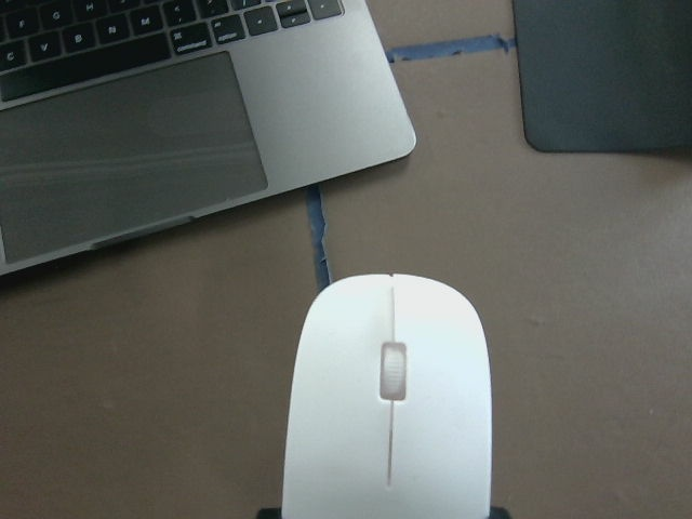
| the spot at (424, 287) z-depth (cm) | 12.8 |
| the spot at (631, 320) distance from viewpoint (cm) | 26.5 |
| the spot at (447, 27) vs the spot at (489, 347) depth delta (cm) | 4.3 |
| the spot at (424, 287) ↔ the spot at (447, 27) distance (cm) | 23.2 |
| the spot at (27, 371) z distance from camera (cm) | 24.7 |
